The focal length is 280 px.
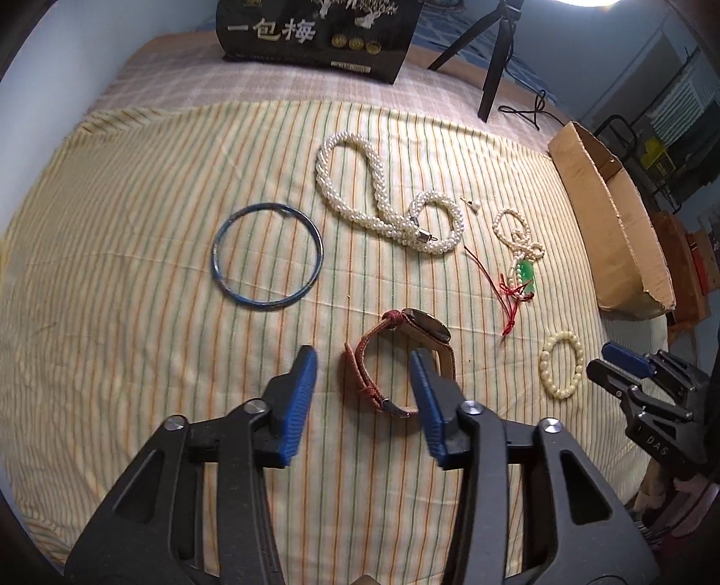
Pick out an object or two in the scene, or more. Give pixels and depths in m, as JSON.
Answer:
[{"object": "watch", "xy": [398, 360], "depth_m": 0.157}]

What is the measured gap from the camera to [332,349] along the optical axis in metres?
0.151

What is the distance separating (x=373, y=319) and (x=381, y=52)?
288mm

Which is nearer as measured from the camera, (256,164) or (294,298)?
(294,298)

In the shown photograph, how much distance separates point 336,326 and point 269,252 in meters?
0.060

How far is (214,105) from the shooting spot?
0.619 ft

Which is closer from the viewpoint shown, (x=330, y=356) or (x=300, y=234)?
(x=330, y=356)

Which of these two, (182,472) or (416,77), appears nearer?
(182,472)

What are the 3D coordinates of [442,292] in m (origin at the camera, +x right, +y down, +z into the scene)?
(0.054, 0.006, 0.179)

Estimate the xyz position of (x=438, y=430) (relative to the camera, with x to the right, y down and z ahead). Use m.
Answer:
(0.022, 0.041, 0.068)

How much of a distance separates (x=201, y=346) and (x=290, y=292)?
61 millimetres

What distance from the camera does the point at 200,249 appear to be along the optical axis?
15.2 cm

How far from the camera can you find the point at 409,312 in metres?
0.147

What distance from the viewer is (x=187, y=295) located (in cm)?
14.1

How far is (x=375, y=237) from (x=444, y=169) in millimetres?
103

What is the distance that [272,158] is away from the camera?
18.8cm

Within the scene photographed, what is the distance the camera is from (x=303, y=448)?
12.9 centimetres

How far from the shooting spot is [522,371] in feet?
0.561
